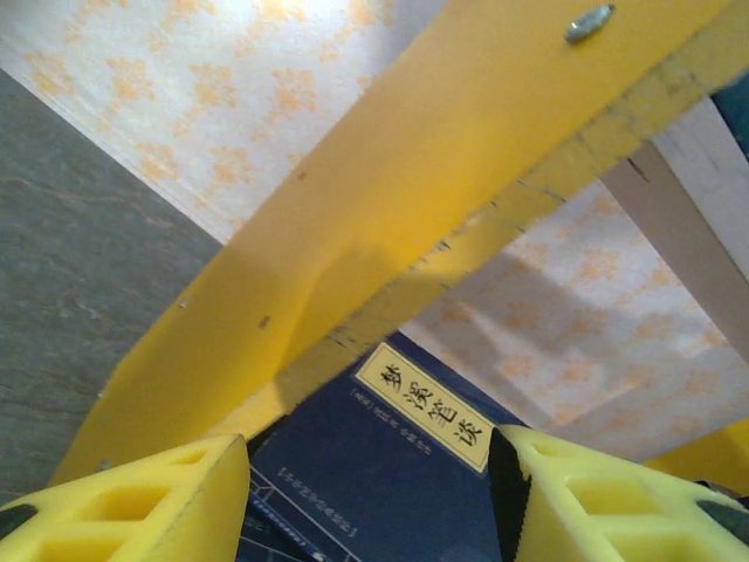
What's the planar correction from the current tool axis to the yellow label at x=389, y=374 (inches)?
0.3 in right, 4.0 in down
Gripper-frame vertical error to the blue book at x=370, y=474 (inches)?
5.1 in down
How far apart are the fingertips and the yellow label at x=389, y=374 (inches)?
7.4 in
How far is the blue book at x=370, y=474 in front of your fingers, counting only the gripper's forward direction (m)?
0.108 m
